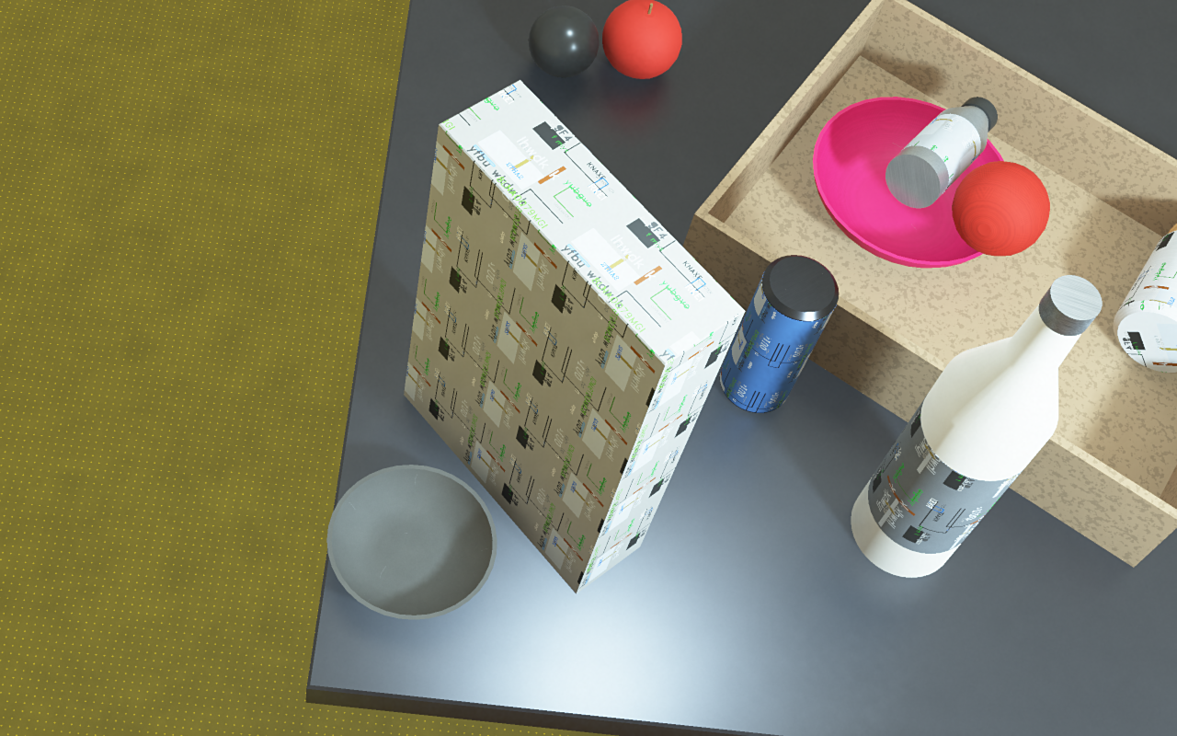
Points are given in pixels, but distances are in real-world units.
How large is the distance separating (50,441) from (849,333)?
128.8 centimetres

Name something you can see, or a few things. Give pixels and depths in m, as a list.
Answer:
- can (778, 333): 1.103 m

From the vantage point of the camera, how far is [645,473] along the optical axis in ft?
3.228

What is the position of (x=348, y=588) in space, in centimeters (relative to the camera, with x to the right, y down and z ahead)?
(-15.3, 14.1, 104.7)

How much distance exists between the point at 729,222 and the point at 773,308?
206 mm

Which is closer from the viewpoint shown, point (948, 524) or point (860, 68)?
point (948, 524)

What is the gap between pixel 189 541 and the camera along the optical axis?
6.791 ft

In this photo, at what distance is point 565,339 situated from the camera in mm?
917

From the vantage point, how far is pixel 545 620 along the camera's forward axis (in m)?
1.086

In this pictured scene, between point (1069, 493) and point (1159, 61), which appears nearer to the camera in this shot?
point (1069, 493)

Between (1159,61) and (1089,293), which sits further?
(1159,61)

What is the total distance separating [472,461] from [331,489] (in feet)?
3.458

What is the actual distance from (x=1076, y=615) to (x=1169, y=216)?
0.365m

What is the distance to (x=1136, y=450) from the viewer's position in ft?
4.033

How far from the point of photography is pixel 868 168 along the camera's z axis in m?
1.324

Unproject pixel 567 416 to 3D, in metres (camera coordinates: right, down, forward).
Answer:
(-0.012, 0.029, 0.966)

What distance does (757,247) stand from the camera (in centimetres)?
117.9

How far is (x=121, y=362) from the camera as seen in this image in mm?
2184
